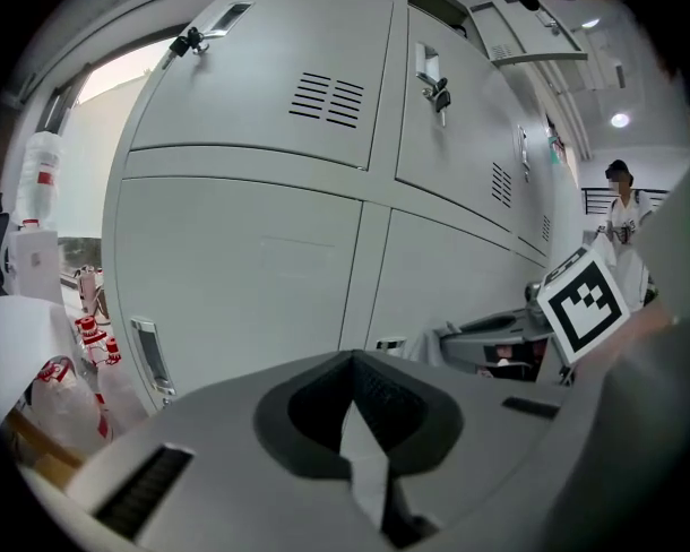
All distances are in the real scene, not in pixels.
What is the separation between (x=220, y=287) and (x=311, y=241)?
94 millimetres

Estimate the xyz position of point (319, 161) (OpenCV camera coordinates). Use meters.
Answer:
(-0.023, -0.103, 0.134)

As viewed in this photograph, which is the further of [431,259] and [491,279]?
[491,279]

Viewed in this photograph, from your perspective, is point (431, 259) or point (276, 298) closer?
point (276, 298)

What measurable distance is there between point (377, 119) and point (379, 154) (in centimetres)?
4.2

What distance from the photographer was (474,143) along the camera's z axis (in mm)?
171

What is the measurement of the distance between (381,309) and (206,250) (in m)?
0.180

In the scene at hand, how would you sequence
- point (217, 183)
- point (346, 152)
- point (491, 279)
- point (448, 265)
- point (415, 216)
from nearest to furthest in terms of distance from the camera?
point (217, 183) → point (346, 152) → point (415, 216) → point (448, 265) → point (491, 279)

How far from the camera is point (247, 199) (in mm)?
126

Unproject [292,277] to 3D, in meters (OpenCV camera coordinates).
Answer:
(-0.047, 0.002, 0.150)

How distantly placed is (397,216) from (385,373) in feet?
0.472

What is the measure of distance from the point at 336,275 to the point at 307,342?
7.5cm

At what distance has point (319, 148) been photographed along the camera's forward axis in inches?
5.18

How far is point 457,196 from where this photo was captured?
0.179 meters

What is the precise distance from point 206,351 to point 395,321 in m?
0.208

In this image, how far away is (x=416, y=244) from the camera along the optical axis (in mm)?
176

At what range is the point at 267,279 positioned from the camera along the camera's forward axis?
0.145 metres

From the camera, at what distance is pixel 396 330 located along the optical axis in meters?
0.192

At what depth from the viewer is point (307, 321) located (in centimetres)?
16.2

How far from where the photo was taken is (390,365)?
8.5cm

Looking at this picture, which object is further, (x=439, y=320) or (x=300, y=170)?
(x=439, y=320)

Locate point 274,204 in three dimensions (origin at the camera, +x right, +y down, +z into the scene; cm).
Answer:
(-6.1, -6.1, 13.3)

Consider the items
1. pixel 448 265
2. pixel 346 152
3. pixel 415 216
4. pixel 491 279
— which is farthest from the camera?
pixel 491 279
